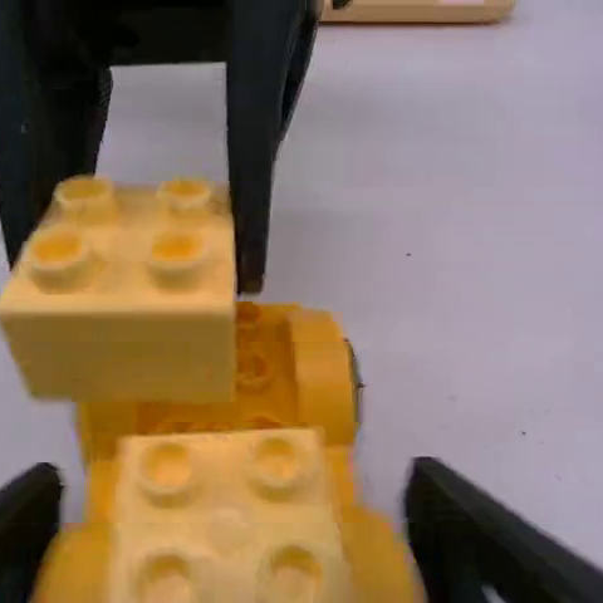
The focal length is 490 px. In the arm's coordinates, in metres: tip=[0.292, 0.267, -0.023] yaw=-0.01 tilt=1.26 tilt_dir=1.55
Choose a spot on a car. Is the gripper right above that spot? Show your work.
Car: pixel (323, 378)
Going straight down, the gripper lands at: (237, 488)
Gap right in the picture: about 0.017 m
Gap up in the picture: about 0.015 m
Picture right, in the arm's axes = (cos(yaw), sin(yaw)) = (cos(-0.01), sin(-0.01)) = (1.000, -0.010)
Picture up, in the arm's axes = (-sin(yaw), cos(yaw)) = (0.010, 1.000)
Move = gap right * picture right + gap up * picture up = 0.017 * (1.000, -0.010) + 0.015 * (0.010, 1.000) = (0.017, 0.015) m
Target = tip + move = (0.292, 0.267) + (0.017, 0.015) = (0.309, 0.282) m
Distance to move = sqrt(0.017^2 + 0.015^2) = 0.023 m
Lined up (within 0.02 m)? 0.023 >= 0.02, so no
